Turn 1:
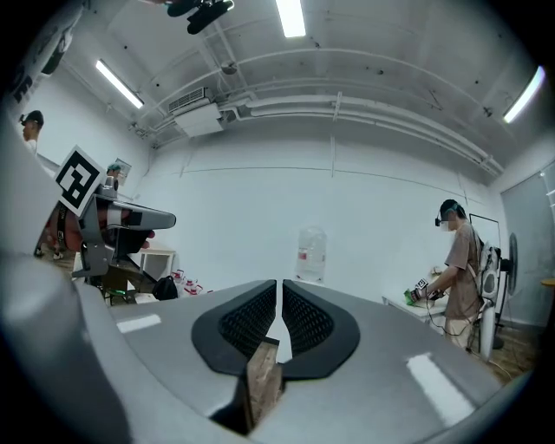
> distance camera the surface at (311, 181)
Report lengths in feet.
4.9 feet
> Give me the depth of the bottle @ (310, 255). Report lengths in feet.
3.5 feet
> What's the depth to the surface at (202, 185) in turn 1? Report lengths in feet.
6.1 feet
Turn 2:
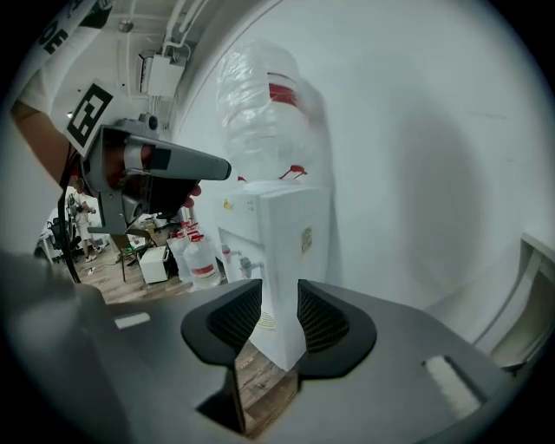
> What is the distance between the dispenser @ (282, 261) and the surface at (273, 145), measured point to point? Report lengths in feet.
0.9 feet
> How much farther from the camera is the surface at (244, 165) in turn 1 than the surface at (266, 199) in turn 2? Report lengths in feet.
5.1 feet
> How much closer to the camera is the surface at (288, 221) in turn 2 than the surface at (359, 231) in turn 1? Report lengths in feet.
3.2 feet
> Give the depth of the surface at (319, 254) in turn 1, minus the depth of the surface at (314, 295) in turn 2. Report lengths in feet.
3.2 feet
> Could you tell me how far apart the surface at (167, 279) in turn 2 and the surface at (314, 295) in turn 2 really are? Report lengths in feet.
5.5 feet
